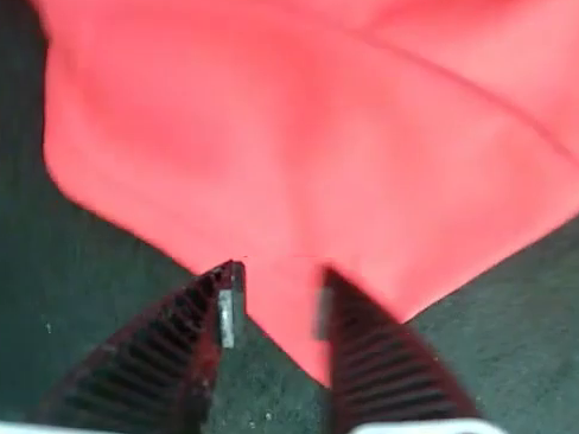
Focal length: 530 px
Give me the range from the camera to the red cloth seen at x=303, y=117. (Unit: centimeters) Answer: 14.4 cm
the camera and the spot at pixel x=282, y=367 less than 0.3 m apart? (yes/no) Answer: yes
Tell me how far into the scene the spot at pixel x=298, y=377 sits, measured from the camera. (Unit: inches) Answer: 7.3 in
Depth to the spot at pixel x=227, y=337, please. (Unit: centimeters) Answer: 12.6 cm
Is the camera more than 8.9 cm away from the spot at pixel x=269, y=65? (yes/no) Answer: yes
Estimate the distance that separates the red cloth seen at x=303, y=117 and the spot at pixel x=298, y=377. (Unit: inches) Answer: 3.6 in
